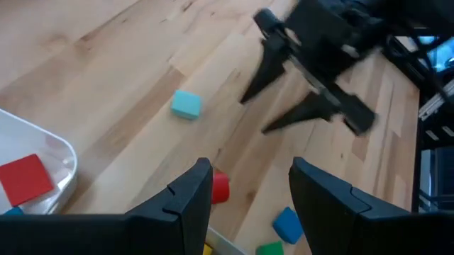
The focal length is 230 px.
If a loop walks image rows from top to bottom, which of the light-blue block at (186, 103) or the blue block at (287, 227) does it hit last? the blue block
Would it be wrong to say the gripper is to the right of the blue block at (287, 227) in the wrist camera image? yes
